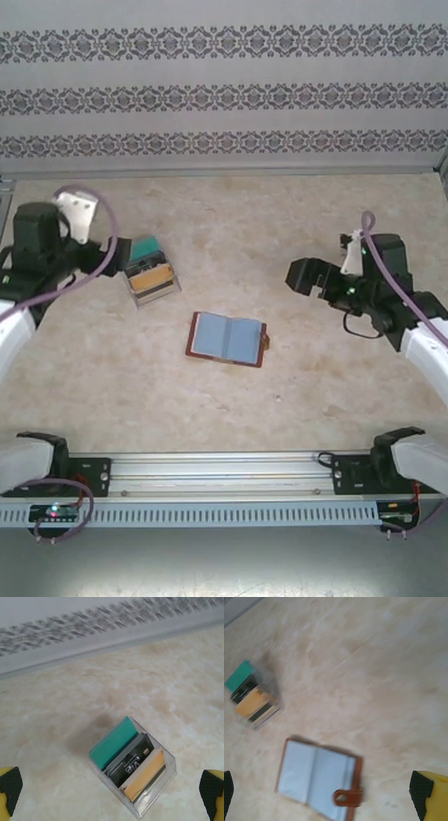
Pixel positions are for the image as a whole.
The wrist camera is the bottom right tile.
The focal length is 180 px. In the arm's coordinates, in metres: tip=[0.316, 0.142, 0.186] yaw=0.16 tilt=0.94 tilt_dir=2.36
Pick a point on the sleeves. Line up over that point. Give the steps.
Sleeves: at (310, 771)
Going straight down, the gripper lands at: (410, 768)
Offset right in the picture ≈ -0.153 m
Offset up in the picture ≈ -0.008 m
Picture right, in the arm's axes = (cos(yaw), sin(yaw)) = (cos(0.16), sin(0.16)) = (0.987, 0.159)
Picture up, in the arm's axes = (-sin(yaw), cos(yaw)) = (-0.159, 0.987)
Move = offset right × picture right + offset up × picture up = -0.153 × (0.987, 0.159) + (-0.008) × (-0.159, 0.987) = (-0.150, -0.032) m
Goal = tip + move = (0.316, 0.142) + (-0.150, -0.032) = (0.166, 0.110) m
Distance to move = √((-0.150)² + (-0.032)²) = 0.153 m
Lined up before the move (within 0.02 m)? 0.153 ≥ 0.02, so no
